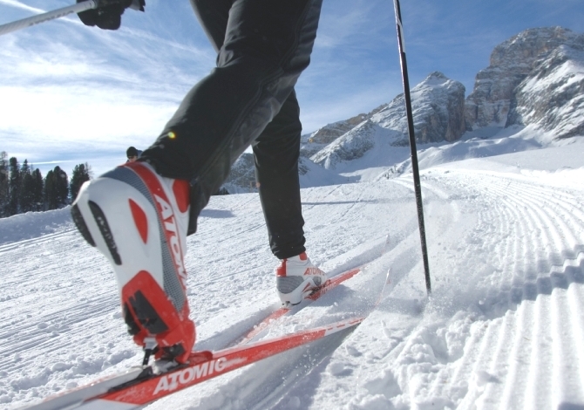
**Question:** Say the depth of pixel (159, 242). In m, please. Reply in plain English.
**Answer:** Depth: 1.178 m.

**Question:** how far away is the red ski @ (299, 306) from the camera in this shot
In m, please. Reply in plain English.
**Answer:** 1.972 m from the camera.

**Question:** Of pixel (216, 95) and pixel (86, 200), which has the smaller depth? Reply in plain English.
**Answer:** Pixel (86, 200).

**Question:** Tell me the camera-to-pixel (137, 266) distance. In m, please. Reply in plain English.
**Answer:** About 1.137 m from the camera.

